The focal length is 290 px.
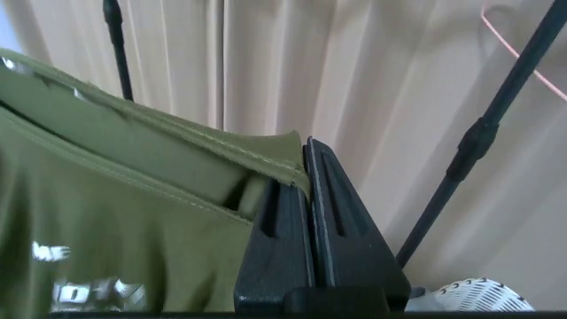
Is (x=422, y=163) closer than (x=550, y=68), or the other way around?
(x=550, y=68)

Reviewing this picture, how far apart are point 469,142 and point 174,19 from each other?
2.361 ft

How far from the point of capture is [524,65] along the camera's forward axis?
12.01 inches

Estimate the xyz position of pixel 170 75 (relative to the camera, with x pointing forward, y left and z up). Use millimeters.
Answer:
(846, 325, 243)

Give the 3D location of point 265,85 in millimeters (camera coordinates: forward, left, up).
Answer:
(808, 45, 204)

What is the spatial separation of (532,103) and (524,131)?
0.210ft

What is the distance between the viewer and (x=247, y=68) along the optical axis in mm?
769

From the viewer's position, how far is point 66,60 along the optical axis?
1.040 meters

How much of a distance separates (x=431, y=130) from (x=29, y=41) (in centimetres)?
138.3

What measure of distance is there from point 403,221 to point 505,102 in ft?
1.890

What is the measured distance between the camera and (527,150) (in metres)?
0.611

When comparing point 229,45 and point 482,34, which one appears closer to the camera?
point 482,34

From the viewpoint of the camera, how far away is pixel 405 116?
0.667 m

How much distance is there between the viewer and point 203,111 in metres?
0.928

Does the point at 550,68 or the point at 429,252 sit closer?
the point at 550,68

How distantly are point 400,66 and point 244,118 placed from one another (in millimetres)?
453

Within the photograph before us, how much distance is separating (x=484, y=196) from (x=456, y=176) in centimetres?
41.1

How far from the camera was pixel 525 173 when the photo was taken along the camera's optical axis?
25.14 inches

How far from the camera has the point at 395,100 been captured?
645mm

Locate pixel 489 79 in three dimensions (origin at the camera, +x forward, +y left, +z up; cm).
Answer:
(55.8, -40.5, 15.4)

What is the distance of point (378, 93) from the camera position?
0.650 m
